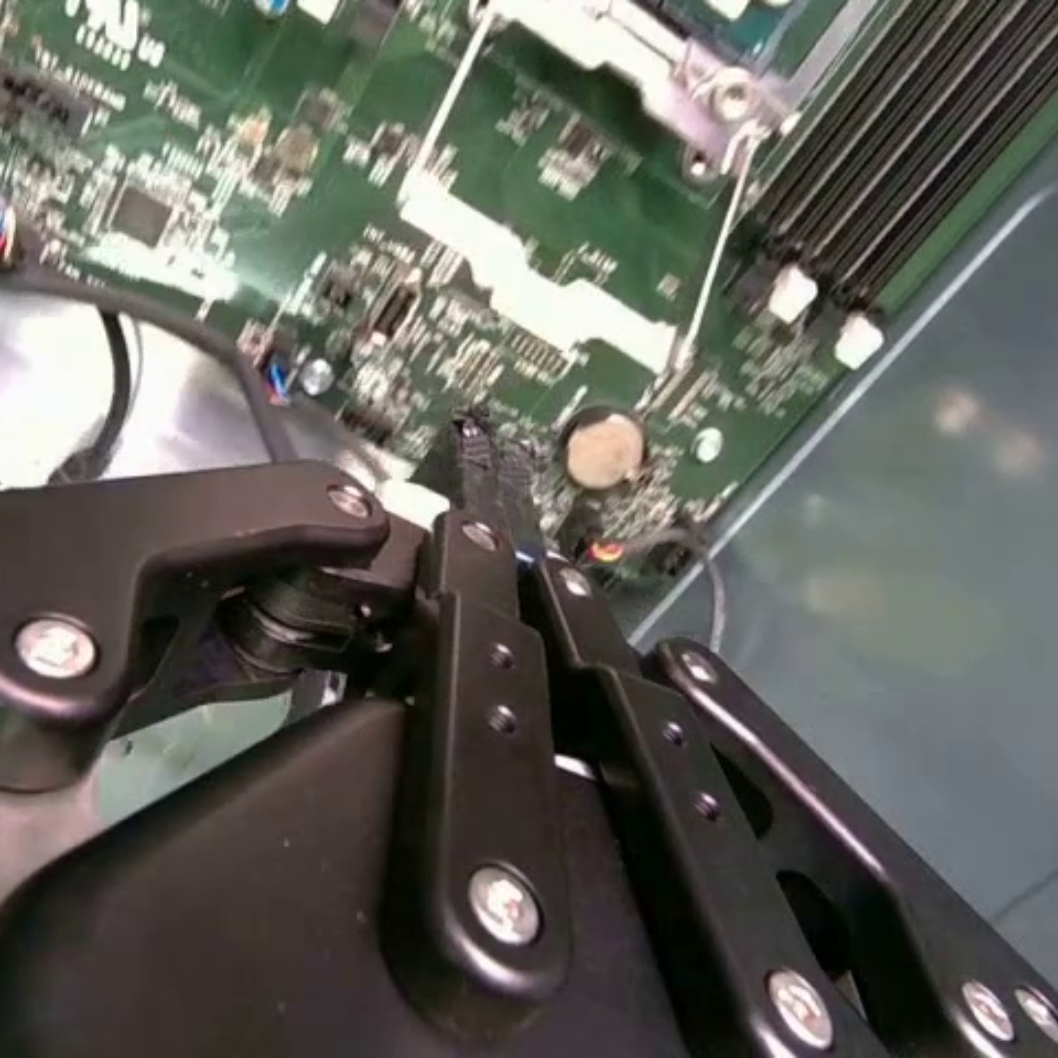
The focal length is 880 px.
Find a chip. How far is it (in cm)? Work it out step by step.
Position in the image: (142, 219)
Opposite edges: (114, 203), (163, 228)
Apparent size = √((163 − 114)² + (228 − 203)²) = 55 px
Physical size ≈ 1.2 cm
Depth = focal length × physical size ÷ apparent size = 880 × 1.2 ÷ 55 = 19.2 cm
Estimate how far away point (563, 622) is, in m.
0.120
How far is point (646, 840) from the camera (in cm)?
8.4
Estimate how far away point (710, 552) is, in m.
0.233
